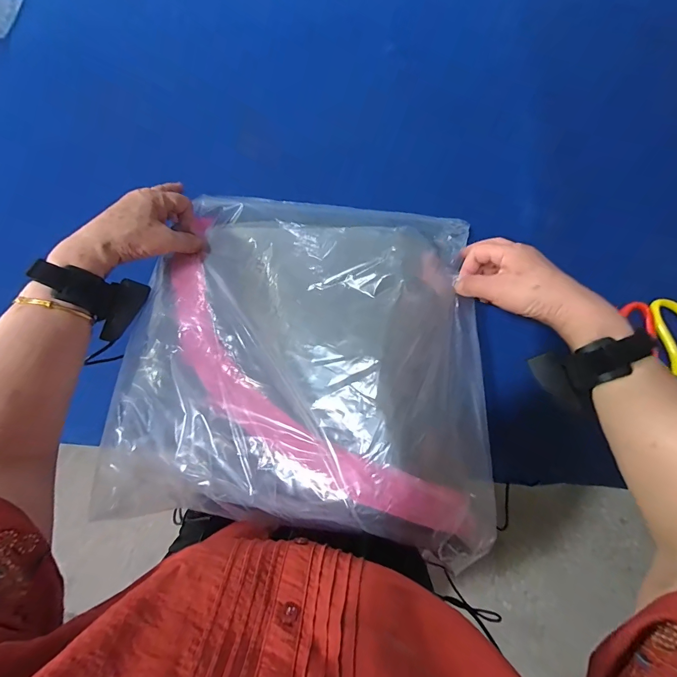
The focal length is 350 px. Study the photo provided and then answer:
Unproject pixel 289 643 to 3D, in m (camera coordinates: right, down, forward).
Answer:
(-0.033, 0.203, 0.231)

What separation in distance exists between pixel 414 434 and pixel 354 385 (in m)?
0.072

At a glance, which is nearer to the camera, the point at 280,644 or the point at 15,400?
the point at 280,644

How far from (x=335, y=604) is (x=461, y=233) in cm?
44.6

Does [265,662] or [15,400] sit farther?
[15,400]

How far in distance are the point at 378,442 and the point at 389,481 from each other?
0.112 ft

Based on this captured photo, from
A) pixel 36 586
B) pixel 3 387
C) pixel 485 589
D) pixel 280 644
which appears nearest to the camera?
pixel 280 644

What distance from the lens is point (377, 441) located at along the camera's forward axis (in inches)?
12.10

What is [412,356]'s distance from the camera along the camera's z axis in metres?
0.343

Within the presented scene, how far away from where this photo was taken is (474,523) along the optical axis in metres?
0.316

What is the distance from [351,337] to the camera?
331mm

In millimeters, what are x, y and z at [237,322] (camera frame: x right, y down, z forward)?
(-115, -18, 395)

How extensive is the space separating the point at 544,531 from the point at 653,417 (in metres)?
1.007

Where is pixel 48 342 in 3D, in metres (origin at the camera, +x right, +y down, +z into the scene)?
(-0.264, 0.003, 0.317)

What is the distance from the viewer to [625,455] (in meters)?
0.300

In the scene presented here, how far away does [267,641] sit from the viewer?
232mm

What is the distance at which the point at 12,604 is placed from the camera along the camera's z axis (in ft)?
0.740

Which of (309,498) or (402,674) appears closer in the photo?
(402,674)

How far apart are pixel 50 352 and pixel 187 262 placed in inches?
7.11

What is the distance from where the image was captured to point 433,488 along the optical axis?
1.032ft

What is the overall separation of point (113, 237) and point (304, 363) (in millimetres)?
231

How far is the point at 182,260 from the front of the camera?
44.2 cm

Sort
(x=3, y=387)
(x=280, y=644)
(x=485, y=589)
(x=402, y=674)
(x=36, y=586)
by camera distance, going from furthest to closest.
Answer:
(x=485, y=589), (x=3, y=387), (x=36, y=586), (x=280, y=644), (x=402, y=674)
